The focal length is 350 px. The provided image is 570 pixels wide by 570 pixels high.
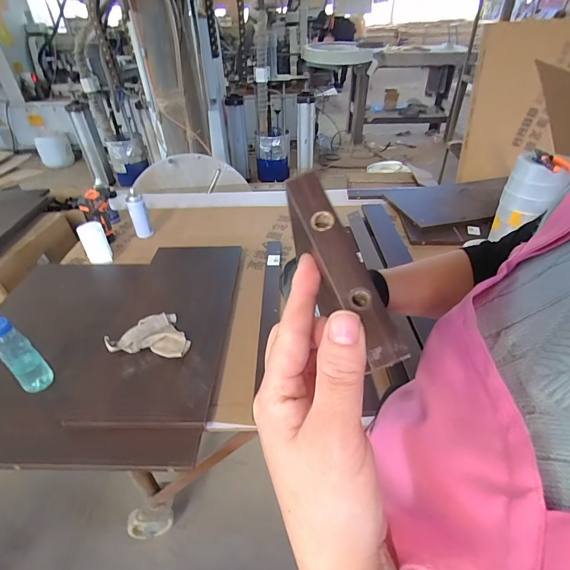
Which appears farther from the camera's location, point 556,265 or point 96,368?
point 96,368

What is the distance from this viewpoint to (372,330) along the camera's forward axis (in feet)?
0.543

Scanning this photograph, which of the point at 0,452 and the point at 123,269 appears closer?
the point at 0,452

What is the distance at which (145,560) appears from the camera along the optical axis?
1094 mm

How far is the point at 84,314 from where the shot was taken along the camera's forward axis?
978 mm

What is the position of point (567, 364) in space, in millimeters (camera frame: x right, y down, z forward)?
(143, 40, 178)

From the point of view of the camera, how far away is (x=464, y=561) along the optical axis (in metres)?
0.154

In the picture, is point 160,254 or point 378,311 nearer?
point 378,311

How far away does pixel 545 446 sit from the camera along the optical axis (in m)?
0.167

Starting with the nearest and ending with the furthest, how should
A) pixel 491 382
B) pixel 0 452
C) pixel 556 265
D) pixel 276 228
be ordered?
pixel 491 382 → pixel 556 265 → pixel 0 452 → pixel 276 228

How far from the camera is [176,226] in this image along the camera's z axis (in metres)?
1.497

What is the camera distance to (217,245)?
1.334 meters

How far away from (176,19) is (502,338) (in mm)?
2060

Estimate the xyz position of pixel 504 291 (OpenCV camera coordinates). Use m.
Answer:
(0.156, 0.005, 0.250)

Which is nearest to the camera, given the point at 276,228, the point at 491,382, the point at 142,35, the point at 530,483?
the point at 530,483

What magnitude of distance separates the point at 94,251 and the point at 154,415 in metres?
0.797

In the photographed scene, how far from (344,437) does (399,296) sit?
0.943 feet

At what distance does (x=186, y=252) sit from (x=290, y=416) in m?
1.184

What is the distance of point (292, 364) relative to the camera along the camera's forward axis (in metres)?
0.177

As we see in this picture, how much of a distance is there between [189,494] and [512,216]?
1.375m

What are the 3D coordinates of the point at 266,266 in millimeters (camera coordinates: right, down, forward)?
(-65, -65, 1215)

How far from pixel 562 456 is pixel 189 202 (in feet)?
5.808

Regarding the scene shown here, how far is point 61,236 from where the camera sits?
1.498 meters
